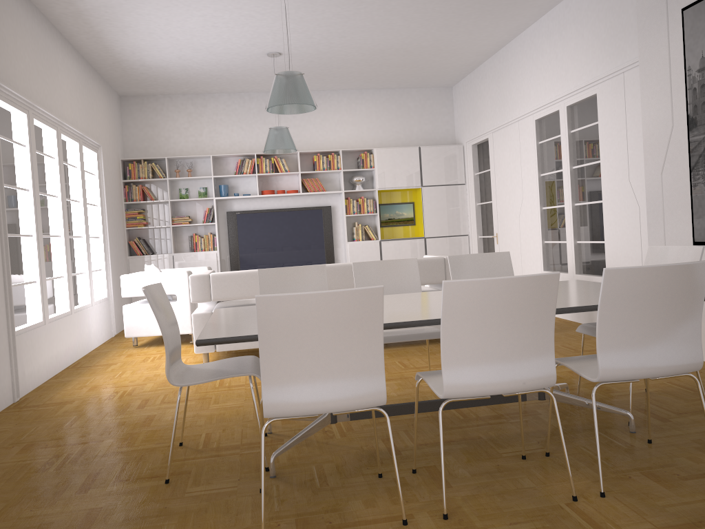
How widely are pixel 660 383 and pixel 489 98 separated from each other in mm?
5589

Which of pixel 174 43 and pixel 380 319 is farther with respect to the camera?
pixel 174 43

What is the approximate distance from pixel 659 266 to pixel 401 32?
5.61 m

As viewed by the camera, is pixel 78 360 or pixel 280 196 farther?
pixel 280 196

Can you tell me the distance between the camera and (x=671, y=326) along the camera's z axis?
2507 millimetres

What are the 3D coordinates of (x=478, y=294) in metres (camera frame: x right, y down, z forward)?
(0.48, 0.16, 2.31)

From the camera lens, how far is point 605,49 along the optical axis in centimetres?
588

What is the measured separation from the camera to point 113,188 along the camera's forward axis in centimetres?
860

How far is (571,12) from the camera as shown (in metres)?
6.43

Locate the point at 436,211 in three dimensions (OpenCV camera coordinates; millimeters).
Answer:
(1366, -657, 9884)

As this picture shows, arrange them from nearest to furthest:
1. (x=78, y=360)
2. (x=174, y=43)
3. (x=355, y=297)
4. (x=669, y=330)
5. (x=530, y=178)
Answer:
(x=355, y=297)
(x=669, y=330)
(x=78, y=360)
(x=174, y=43)
(x=530, y=178)

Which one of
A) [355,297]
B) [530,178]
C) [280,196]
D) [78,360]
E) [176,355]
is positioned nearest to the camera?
[355,297]

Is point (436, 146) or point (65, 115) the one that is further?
point (436, 146)

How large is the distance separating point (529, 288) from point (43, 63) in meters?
5.53

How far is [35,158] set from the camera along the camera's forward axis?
554 centimetres

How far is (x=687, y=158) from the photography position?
4.64 metres

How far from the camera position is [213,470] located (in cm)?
303

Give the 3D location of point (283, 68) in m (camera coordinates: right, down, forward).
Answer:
(-0.96, -2.55, 8.51)

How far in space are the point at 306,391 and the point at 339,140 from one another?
8074 mm

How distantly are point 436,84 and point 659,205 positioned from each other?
5.66 m

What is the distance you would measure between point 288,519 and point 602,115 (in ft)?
16.6

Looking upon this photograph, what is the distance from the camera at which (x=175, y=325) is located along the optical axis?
334 cm

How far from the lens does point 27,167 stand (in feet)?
17.8
